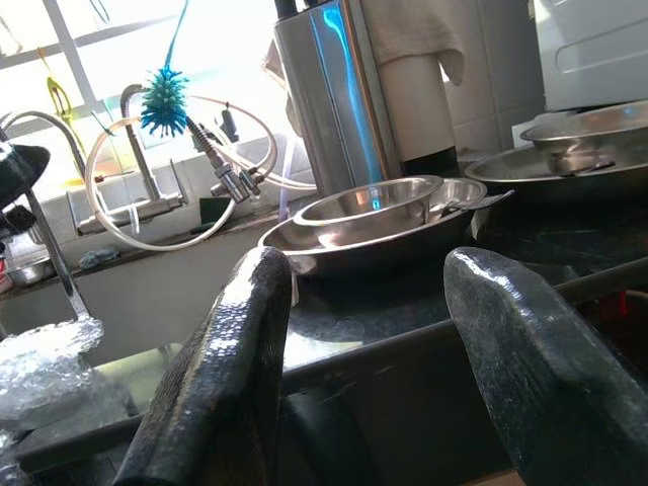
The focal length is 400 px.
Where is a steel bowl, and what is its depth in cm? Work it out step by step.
Position in the image: (334, 227)
Edges: (310, 226), (429, 198)
Size in the image = sqrt((429 - 310)^2 + (226 - 198)^2) = 122 px
Physical size: about 9.1 cm
Distance from the camera = focal length * physical size / size in the image = 400 * 9.1 / 122 = 29.8 cm
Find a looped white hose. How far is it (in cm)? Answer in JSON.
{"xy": [91, 186], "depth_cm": 65.6}
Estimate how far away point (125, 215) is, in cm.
66.9
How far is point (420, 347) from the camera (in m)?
0.206
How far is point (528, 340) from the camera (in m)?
0.062
